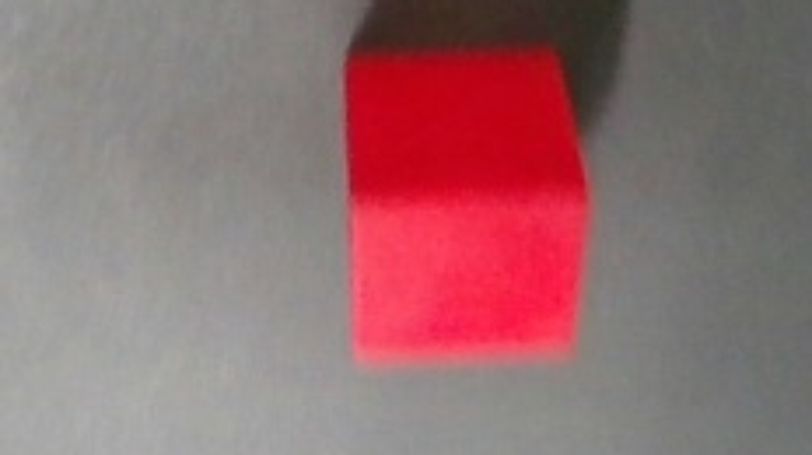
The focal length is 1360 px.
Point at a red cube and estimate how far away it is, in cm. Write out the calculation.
Position in the image: (467, 173)
Edge pixels: (464, 49), (471, 357)
Apparent size = √((471 − 464)² + (357 − 49)²) = 308 px
Actual size ≈ 4.7 cm
Distance = focal length × actual size / apparent size = 1360 × 4.7 / 308 = 20.8 cm
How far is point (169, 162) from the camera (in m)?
0.230
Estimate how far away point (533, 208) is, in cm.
18.8
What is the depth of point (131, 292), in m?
0.249
